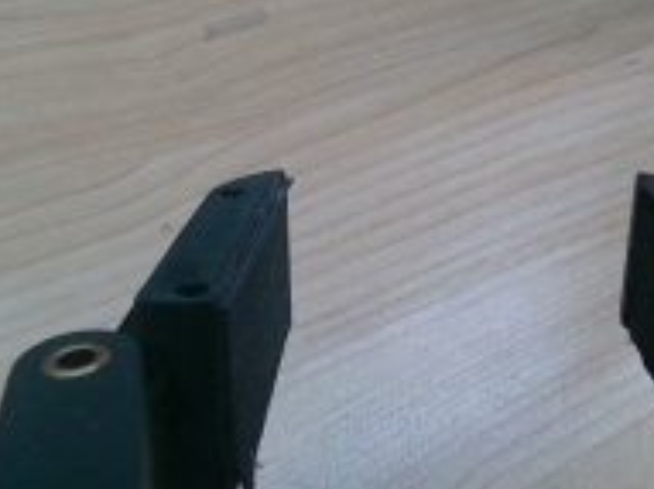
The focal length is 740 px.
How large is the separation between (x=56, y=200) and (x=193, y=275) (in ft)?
0.415

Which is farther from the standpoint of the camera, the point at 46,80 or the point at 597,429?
the point at 46,80

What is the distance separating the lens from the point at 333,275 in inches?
6.84

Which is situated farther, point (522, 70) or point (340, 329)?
point (522, 70)

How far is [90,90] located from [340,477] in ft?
0.460

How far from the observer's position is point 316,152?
20.3 cm

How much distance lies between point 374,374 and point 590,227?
6.9cm

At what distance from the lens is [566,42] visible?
0.238m

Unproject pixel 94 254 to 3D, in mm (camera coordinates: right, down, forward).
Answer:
(-54, 2, 179)

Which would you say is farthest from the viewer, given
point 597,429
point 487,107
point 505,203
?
point 487,107

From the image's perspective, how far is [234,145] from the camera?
204mm

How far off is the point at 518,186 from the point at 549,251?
0.023 m

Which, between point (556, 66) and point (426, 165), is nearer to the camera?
point (426, 165)

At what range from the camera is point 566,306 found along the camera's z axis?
166 mm

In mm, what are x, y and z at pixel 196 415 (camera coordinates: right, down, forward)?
(-13, 17, 76)

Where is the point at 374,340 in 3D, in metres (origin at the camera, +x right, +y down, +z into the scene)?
(0.011, 0.020, 0.161)

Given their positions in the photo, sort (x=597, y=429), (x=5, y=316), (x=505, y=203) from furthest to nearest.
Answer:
(x=505, y=203)
(x=5, y=316)
(x=597, y=429)

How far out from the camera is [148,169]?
0.198 metres

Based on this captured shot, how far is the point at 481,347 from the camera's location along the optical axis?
15.9cm

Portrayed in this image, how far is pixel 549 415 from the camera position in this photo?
5.84 inches

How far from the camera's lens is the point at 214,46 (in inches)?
9.30

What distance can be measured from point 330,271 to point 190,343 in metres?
0.101

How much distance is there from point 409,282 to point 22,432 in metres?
0.119
